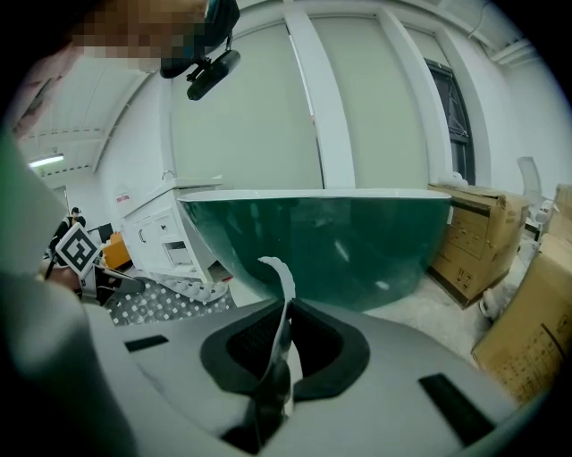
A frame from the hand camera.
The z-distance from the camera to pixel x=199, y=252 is 30in.
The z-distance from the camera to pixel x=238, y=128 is 41in.
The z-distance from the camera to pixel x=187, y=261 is 30in.
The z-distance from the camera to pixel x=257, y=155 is 44in.
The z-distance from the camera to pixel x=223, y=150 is 44in.
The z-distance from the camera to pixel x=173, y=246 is 31in.
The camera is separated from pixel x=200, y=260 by 29in.
